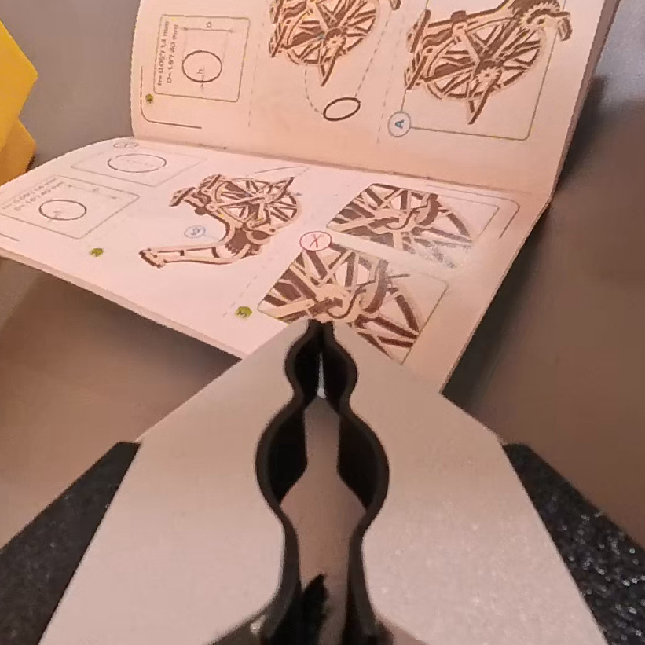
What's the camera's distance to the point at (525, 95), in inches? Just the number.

7.3

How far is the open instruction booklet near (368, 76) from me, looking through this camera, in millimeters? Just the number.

204

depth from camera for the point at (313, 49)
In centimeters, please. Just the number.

21.0

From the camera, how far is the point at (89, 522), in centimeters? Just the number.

8.0

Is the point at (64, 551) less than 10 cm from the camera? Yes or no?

yes

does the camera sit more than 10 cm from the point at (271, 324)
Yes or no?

yes

